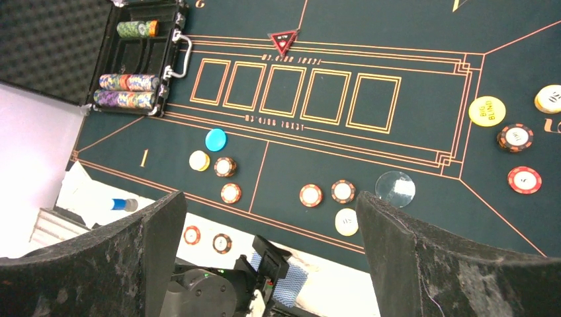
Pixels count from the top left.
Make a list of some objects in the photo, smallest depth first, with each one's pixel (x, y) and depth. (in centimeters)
1. red poker chip: [522, 179]; 43.1 cm
2. yellow poker chip: [484, 111]; 46.4 cm
3. clear round disc: [396, 188]; 49.0 cm
4. yellow poker chip: [346, 222]; 49.0 cm
5. red poker chip: [311, 195]; 52.1 cm
6. black poker chip: [222, 243]; 57.3 cm
7. red poker chip: [192, 235]; 60.3 cm
8. red triangular marker: [282, 41]; 61.3 cm
9. yellow poker chip: [199, 160]; 61.6 cm
10. blue round chip: [215, 140]; 62.1 cm

